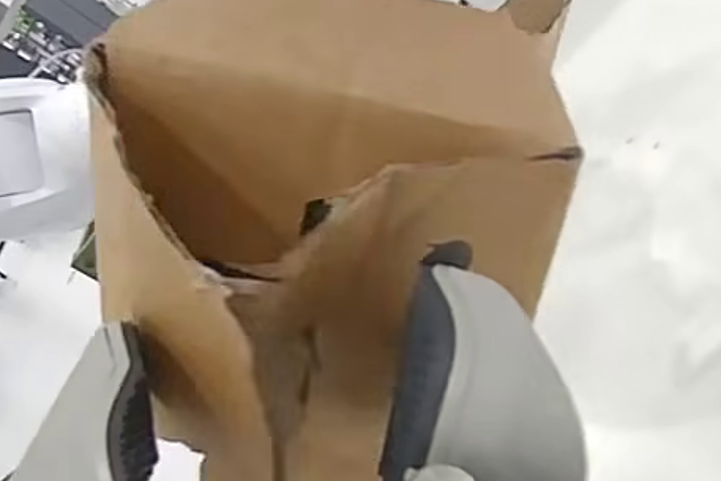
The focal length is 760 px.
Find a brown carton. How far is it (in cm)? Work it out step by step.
Pixel: (291, 137)
Endpoints: (97, 242), (556, 242)
Span in pixels = 556 - 97 = 459 px
True span ≈ 8.2 cm
Distance = focal length × true span / span in pixels = 760 × 8.2 / 459 = 13.6 cm
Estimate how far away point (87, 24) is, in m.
4.242
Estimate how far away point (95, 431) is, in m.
0.102
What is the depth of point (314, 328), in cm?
12.8
